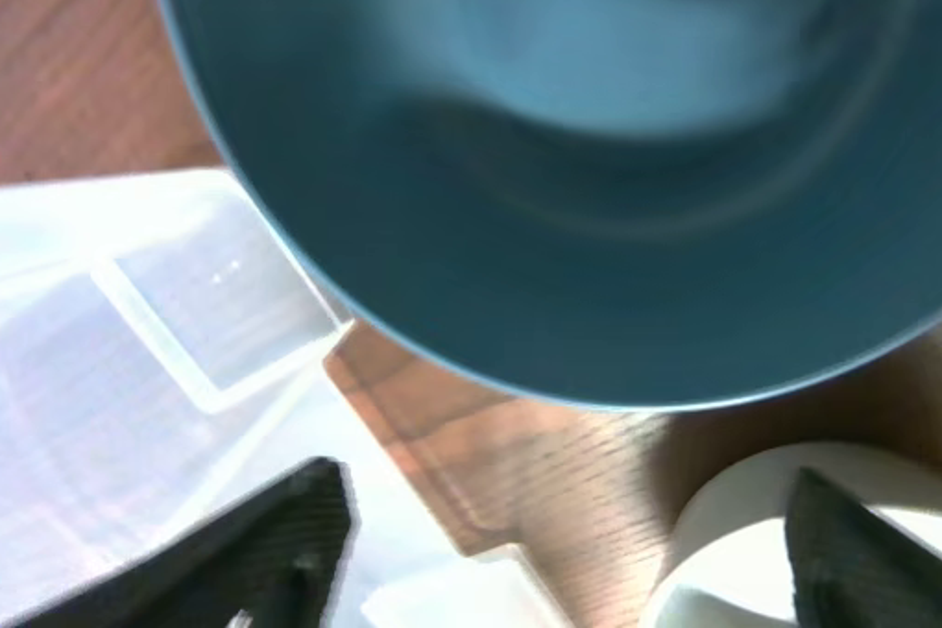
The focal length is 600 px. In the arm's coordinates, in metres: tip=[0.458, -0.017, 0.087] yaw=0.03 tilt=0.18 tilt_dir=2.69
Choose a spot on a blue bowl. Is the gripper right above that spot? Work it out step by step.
Blue bowl: at (651, 178)
Spot straight below the gripper: (583, 409)
Offset right in the picture ≈ 0.010 m
Offset up in the picture ≈ 0.039 m
Picture right, in the arm's axes = (cos(yaw), sin(yaw)) = (cos(0.03), sin(0.03)) = (1.000, 0.030)
Picture up, in the arm's axes = (-sin(yaw), cos(yaw)) = (-0.030, 1.000)
Move = offset right × picture right + offset up × picture up = 0.010 × (1.000, 0.030) + 0.039 × (-0.030, 1.000) = (0.009, 0.039) m
Goal = tip + move = (0.458, -0.017) + (0.009, 0.039) = (0.467, 0.022) m
Length of the move = √(0.009² + 0.039²) = 0.040 m
Lined up (within 0.02 m)? 0.040 ≥ 0.02, so no
